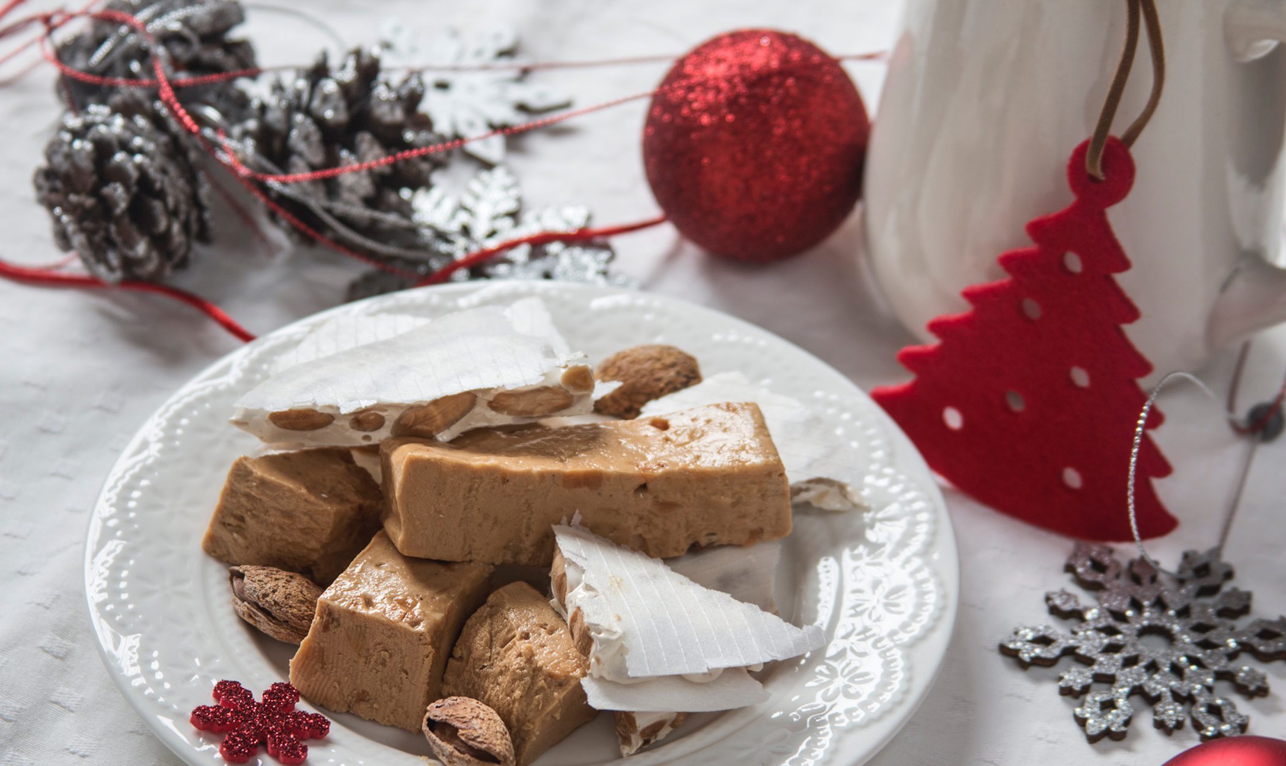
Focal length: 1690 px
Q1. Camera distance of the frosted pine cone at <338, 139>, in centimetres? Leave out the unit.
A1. 49.8

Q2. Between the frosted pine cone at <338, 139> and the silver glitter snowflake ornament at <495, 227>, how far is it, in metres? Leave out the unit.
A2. 0.056

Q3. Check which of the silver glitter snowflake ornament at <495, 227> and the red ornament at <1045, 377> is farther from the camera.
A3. silver glitter snowflake ornament

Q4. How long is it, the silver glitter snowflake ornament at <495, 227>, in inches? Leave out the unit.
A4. 3.1

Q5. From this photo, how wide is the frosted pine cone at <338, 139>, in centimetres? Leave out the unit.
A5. 5.9

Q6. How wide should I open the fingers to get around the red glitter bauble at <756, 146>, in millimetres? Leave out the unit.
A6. 66

